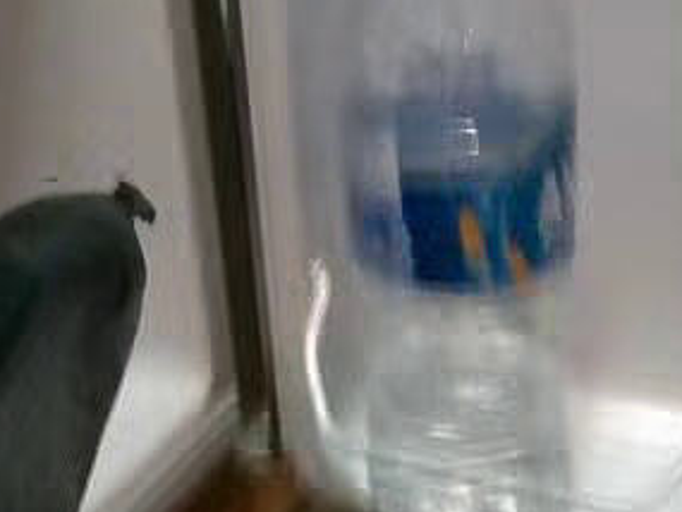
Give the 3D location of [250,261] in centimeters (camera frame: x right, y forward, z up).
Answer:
(-3.6, 39.2, -0.2)

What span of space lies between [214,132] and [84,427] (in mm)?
298

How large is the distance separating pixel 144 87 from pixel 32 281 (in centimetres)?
31.7

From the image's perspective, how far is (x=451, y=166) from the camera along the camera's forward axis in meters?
0.240

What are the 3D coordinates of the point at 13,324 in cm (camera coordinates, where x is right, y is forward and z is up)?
(-2.3, 7.1, -0.5)

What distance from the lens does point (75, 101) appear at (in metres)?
0.402

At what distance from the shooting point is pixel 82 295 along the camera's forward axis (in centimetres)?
8.4

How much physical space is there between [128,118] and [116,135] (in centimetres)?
1.1

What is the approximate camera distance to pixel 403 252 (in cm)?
25.7

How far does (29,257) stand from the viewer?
0.258 ft

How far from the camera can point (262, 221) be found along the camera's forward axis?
1.243 feet

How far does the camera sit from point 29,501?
0.251 ft

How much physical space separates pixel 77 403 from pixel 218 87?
0.971ft

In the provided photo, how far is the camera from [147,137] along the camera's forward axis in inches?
15.40

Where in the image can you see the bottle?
(465,216)
